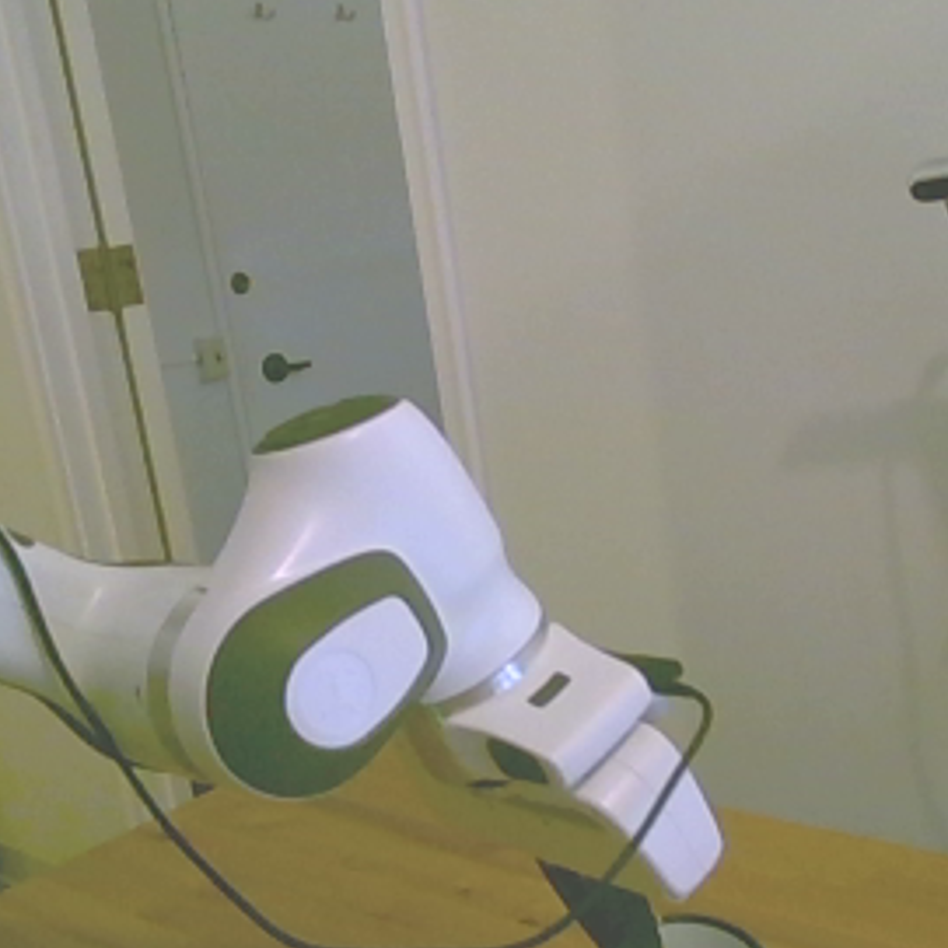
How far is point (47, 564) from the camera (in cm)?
60.2
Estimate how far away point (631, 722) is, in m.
0.610
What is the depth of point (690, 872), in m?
0.619
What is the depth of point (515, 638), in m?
0.625
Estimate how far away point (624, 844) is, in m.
0.628
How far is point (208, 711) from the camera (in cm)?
53.9
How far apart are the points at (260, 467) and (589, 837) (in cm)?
22.7
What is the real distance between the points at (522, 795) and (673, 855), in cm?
9.4
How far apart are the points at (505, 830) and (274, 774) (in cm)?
19.2
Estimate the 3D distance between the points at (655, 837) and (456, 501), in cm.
17.0
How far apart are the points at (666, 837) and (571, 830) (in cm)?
6.2
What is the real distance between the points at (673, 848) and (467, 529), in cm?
16.7
